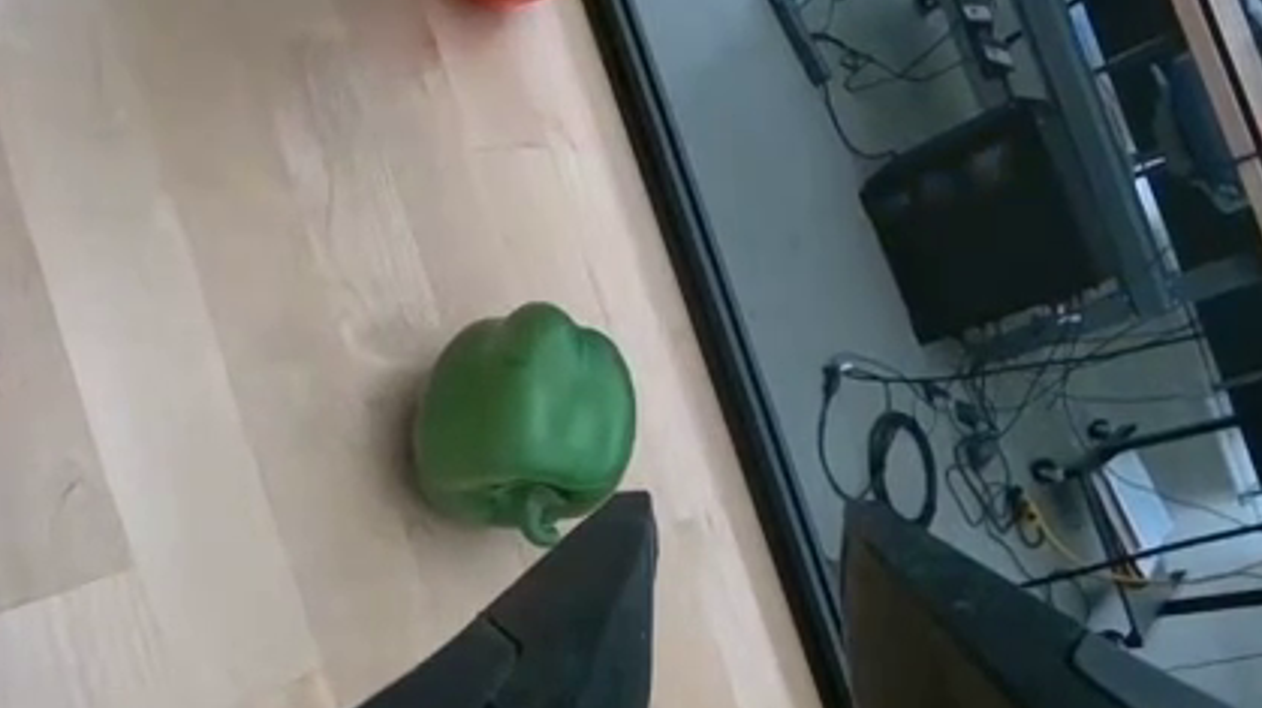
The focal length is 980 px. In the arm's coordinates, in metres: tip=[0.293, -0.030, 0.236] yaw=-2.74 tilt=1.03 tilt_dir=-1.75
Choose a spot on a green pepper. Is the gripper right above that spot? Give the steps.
Green pepper: at (522, 435)
Going straight down, the gripper lands at: (114, 704)
Gap right in the image ≈ 0.094 m
Gap up in the image ≈ 0.091 m
Image right, in the arm's axes = (cos(yaw), sin(yaw)) = (cos(-2.74), sin(-2.74)) = (-0.920, -0.391)
Image up, in the arm's axes = (-sin(yaw), cos(yaw)) = (0.391, -0.920)
Move = gap right * image right + gap up * image up = 0.094 * (-0.920, -0.391) + 0.091 * (0.391, -0.920) = (-0.051, -0.120) m
Target = tip + move = (0.293, -0.030) + (-0.051, -0.120) = (0.242, -0.150) m
Length of the move = sqrt((-0.051)^2 + (-0.120)^2) = 0.130 m
Lined up (within 0.02 m)? 0.130 >= 0.02, so no
